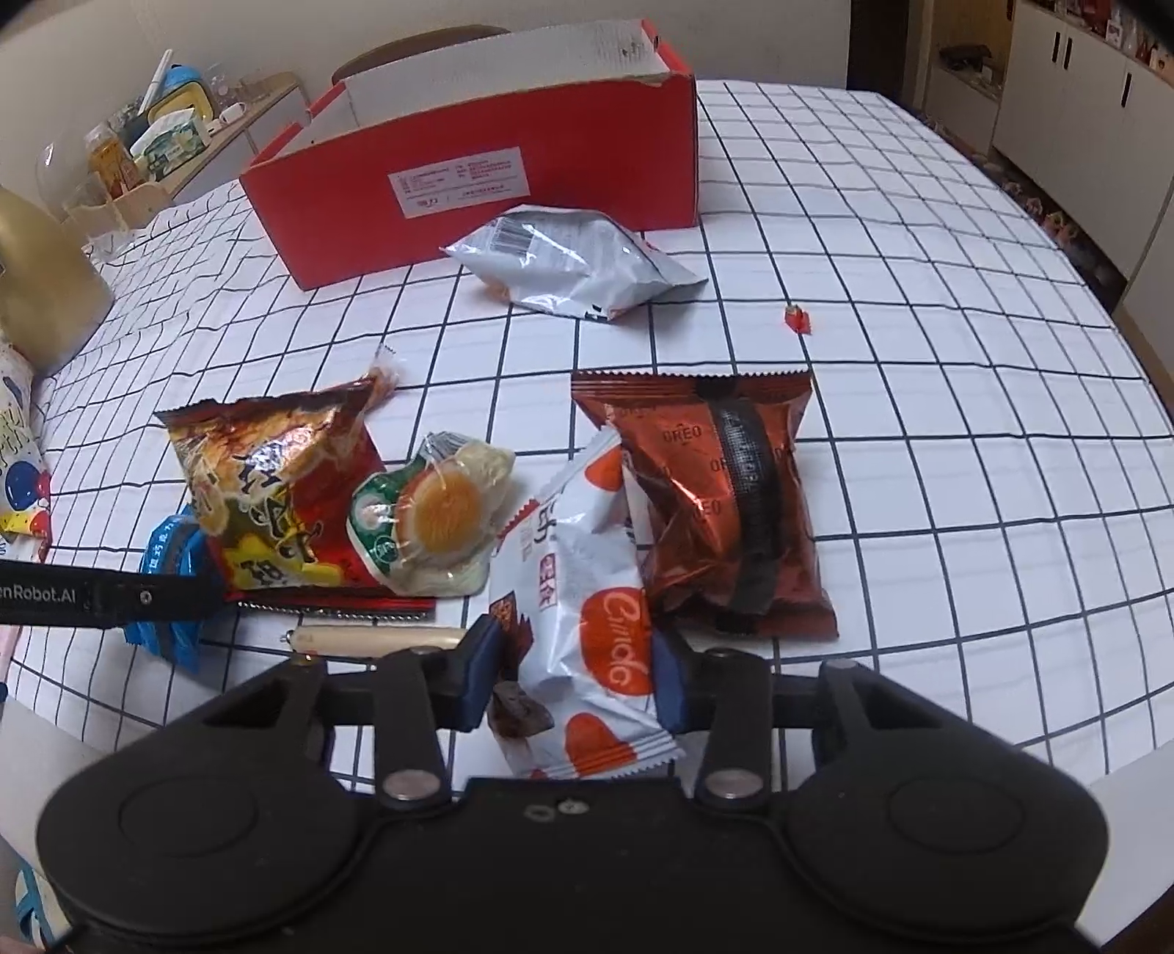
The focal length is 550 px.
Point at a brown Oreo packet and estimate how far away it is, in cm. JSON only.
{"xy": [720, 514], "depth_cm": 15.1}
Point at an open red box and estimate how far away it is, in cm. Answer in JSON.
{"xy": [470, 184], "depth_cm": 27.7}
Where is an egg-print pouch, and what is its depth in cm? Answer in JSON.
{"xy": [434, 514], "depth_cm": 18.9}
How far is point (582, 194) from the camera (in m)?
0.29
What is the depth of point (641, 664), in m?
0.12
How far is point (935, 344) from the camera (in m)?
0.24
